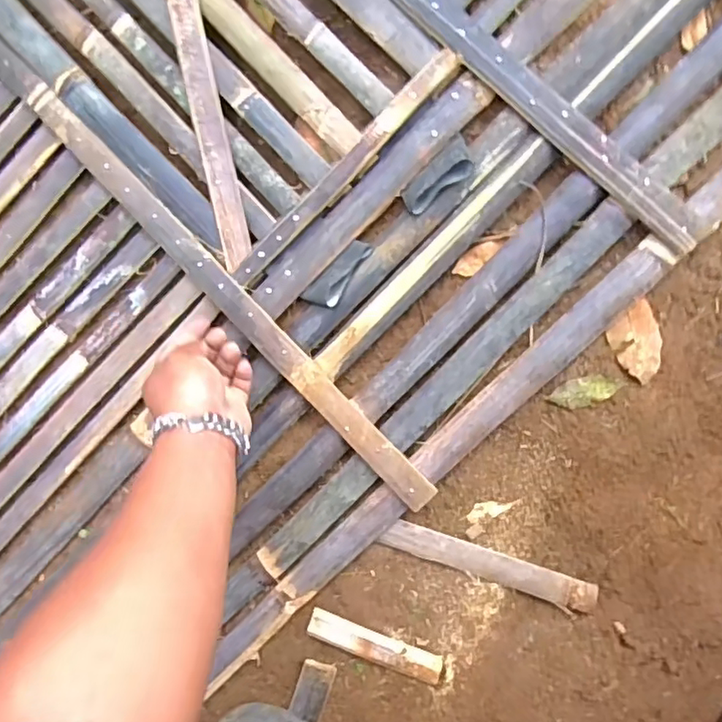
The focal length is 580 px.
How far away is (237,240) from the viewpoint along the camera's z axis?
56.7 centimetres

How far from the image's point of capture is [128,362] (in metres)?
0.597

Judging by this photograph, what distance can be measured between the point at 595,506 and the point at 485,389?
147 mm

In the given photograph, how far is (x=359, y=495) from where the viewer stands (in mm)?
556

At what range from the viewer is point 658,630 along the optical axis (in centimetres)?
53.4

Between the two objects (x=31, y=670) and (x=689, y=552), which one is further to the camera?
(x=689, y=552)

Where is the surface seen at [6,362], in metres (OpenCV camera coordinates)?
(-0.373, 0.001, 0.612)

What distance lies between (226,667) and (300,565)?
124mm

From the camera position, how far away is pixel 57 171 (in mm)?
607

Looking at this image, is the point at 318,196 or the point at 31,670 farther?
the point at 318,196

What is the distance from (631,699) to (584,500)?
189mm

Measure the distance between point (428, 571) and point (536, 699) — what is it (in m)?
0.157

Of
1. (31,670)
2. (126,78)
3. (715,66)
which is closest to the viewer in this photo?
(31,670)

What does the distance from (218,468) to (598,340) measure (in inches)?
14.05

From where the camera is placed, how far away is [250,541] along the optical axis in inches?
22.22

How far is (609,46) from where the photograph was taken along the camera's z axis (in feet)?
1.700

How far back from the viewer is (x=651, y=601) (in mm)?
534

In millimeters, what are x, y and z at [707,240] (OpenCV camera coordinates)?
(310, -108, 521)

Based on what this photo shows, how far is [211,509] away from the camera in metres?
0.378

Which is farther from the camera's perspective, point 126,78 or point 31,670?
point 126,78

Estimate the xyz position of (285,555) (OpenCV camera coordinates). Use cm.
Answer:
(-7.4, 18.9, 56.5)

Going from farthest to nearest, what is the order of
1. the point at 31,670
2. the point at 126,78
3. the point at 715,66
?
1. the point at 126,78
2. the point at 715,66
3. the point at 31,670

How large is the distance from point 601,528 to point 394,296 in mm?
288
